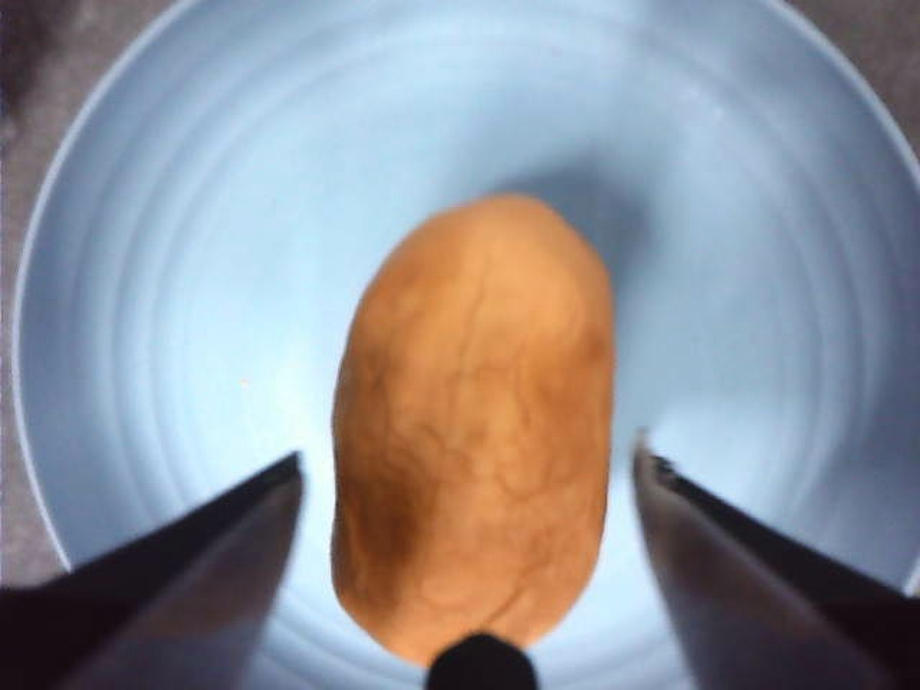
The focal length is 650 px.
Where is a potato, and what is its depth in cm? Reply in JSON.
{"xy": [475, 490], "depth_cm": 10.4}
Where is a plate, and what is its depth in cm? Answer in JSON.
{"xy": [174, 288], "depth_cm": 15.7}
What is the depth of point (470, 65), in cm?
14.2
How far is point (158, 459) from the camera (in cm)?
16.6
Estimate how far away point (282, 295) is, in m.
0.158
